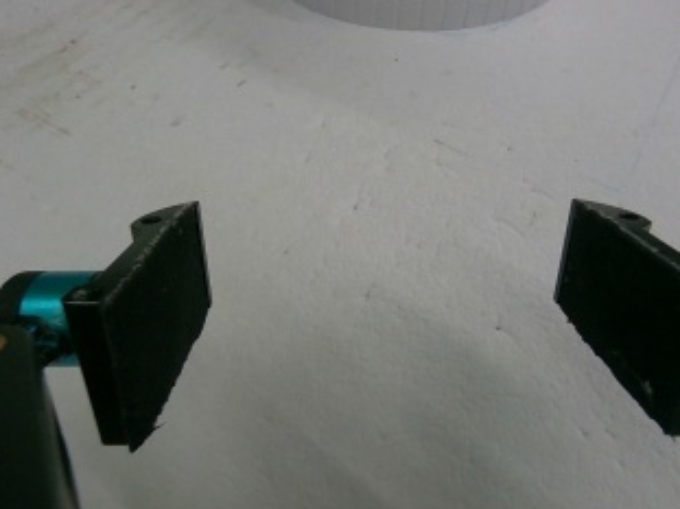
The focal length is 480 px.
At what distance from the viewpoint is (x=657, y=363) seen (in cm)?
7.8

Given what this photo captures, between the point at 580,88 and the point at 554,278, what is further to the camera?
the point at 580,88

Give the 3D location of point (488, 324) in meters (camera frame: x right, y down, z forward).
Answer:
(0.041, 0.019, 0.131)

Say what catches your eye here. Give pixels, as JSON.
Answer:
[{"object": "mat", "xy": [427, 9]}]

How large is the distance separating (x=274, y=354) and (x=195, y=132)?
0.095 m

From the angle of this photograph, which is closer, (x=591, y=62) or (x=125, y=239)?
(x=125, y=239)

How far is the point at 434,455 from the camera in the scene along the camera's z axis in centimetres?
11.2

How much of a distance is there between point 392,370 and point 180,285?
60mm

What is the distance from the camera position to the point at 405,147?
0.171 metres

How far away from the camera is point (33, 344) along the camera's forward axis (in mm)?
64

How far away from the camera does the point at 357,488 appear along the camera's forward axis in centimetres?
10.8

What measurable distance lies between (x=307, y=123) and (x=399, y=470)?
4.87 inches

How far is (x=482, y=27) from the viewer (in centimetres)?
21.5

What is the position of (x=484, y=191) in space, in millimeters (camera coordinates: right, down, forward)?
(48, -21, 159)

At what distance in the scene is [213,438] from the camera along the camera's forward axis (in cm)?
11.5

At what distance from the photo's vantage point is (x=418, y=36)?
0.211 metres

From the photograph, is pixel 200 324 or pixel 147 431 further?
pixel 200 324

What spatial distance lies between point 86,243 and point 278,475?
3.64 inches
